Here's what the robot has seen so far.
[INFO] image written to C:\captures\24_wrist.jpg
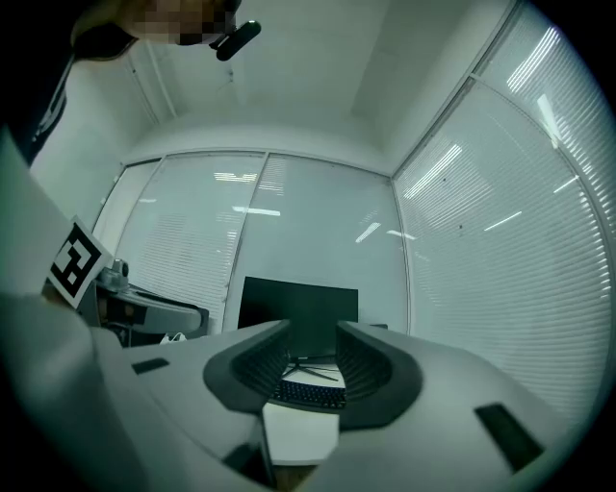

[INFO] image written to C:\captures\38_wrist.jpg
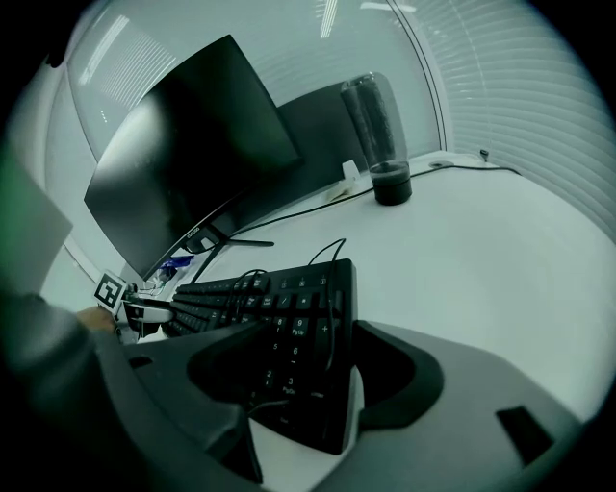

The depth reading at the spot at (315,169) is 37.4 cm.
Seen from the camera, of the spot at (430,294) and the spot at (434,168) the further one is the spot at (434,168).
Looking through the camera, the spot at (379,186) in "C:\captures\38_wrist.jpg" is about 22.7 cm away.
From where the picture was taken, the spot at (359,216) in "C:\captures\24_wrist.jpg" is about 115.2 cm away.
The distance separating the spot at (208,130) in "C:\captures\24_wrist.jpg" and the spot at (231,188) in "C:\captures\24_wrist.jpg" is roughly 116.4 cm.
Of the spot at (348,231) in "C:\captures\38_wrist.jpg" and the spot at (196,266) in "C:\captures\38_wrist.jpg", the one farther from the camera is the spot at (196,266) in "C:\captures\38_wrist.jpg".
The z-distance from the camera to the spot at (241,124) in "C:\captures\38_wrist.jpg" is 22.6 cm.
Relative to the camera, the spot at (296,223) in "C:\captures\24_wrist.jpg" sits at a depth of 104.9 cm.
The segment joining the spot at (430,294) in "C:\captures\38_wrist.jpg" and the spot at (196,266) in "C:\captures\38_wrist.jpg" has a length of 61.2 cm.
